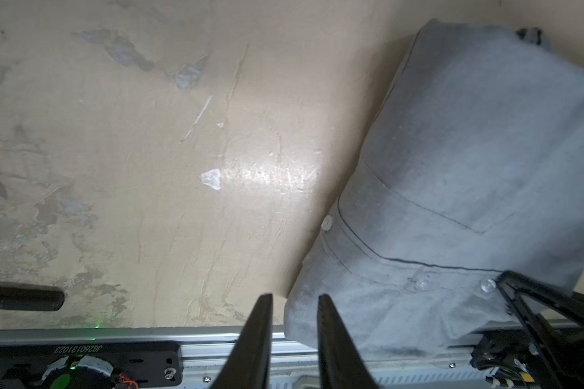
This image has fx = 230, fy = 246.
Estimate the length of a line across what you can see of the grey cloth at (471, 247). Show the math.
Actual span ≈ 27.2 cm
Edges: (418, 353), (565, 61)
Apparent span = √((565 - 418)² + (353 - 61)²) = 327 px
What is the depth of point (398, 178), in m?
0.15
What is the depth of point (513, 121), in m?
0.14
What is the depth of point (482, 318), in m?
0.22
